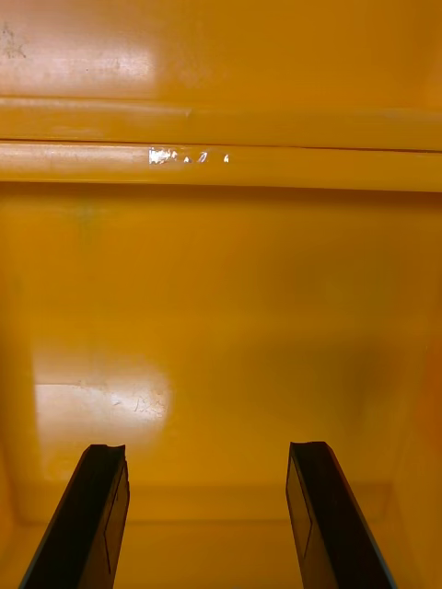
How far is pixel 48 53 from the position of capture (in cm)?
18.3

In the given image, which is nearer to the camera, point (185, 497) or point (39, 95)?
point (39, 95)

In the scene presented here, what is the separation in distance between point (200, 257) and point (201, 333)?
0.168 feet

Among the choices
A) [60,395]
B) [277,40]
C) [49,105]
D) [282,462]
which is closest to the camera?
[49,105]

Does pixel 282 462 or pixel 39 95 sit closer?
pixel 39 95

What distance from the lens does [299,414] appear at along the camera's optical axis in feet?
0.85

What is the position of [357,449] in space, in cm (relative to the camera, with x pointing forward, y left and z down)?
(27.1, -11.0, 12.4)

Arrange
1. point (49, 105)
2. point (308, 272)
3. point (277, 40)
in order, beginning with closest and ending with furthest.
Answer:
1. point (49, 105)
2. point (277, 40)
3. point (308, 272)

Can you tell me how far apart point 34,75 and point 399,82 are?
19.2 cm

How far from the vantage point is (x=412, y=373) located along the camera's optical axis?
0.25 metres

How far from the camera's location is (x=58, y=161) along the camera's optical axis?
140 millimetres

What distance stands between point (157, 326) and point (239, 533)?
18.8cm

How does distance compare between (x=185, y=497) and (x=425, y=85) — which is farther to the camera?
(x=185, y=497)

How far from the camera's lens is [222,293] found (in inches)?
8.94

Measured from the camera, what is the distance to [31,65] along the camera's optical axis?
0.604ft

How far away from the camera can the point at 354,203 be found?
0.690ft

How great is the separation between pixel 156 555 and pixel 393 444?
19.8 centimetres

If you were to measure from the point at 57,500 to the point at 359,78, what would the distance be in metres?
0.35

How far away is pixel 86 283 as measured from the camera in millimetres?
223

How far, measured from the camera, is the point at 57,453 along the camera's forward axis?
0.27 meters

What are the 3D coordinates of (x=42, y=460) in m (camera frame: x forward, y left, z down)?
(0.269, 0.127, 0.131)

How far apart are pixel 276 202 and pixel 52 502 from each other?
0.28 metres

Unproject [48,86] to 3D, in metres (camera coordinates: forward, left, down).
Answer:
(0.188, 0.086, -0.104)
